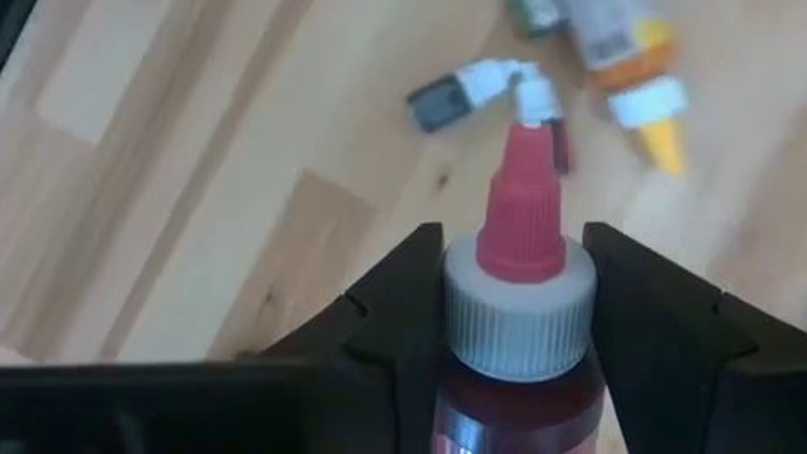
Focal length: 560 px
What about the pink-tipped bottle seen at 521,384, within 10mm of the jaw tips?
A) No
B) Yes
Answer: A
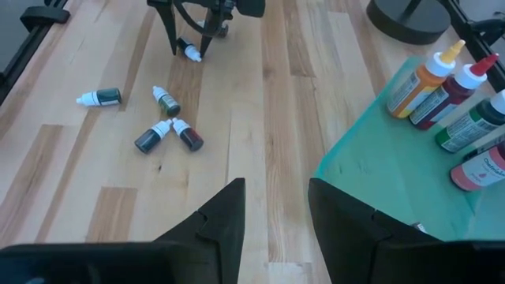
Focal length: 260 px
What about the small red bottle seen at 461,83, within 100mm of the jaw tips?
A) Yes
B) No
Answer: B
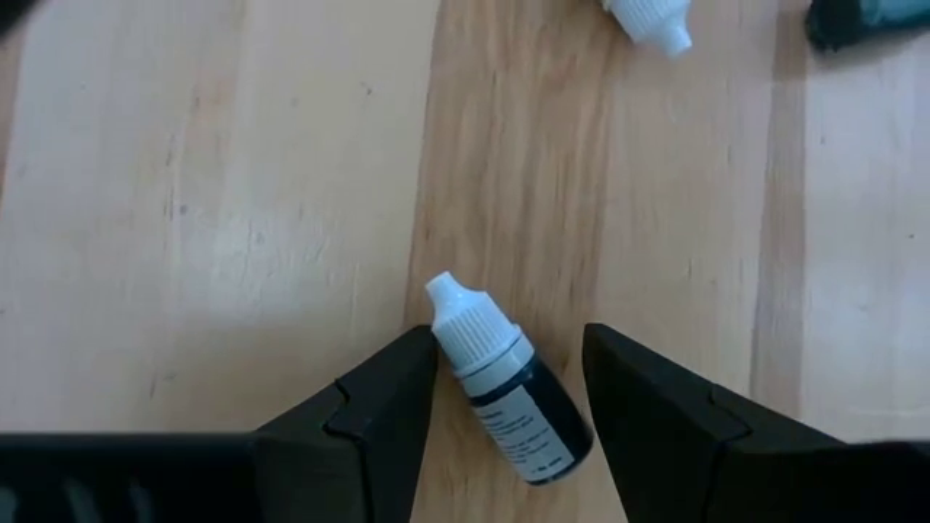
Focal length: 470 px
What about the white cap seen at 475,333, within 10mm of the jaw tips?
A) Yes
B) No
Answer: B
